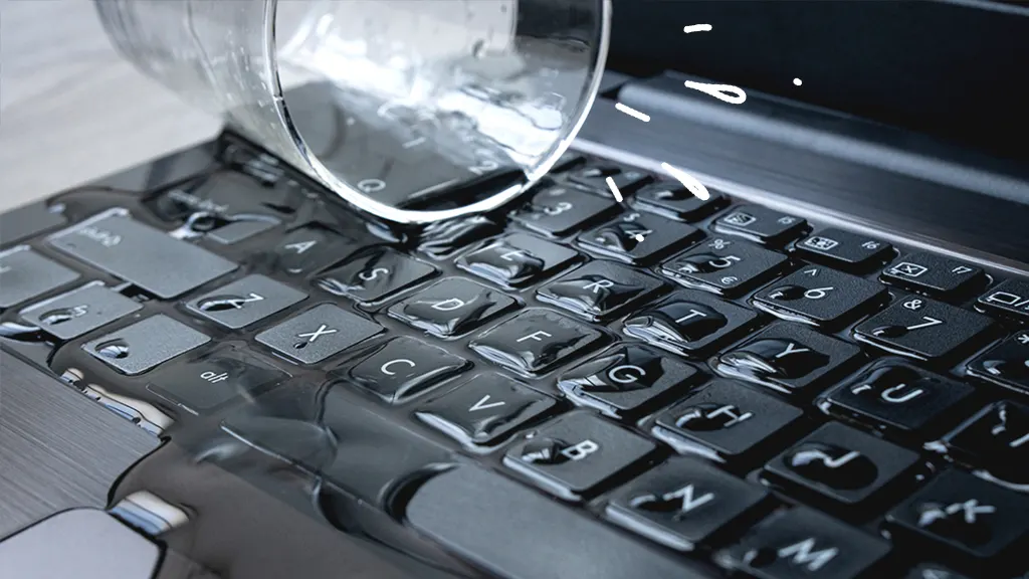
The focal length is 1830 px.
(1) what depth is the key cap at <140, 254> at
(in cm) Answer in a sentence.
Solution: It's roughly 29.5cm from the lens.
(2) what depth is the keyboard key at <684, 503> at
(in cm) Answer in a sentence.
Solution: It's roughly 22.3cm from the lens.
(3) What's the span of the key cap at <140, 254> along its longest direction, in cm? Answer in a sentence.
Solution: I'd guess 2.9cm.
